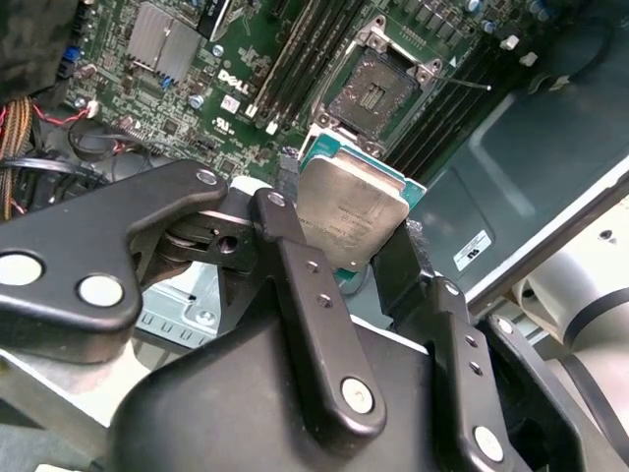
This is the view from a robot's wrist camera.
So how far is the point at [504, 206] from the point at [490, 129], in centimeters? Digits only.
9.3
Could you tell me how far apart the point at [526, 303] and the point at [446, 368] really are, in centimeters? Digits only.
41.2
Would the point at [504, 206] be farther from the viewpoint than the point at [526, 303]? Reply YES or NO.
NO
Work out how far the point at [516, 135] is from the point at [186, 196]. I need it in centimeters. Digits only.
27.5
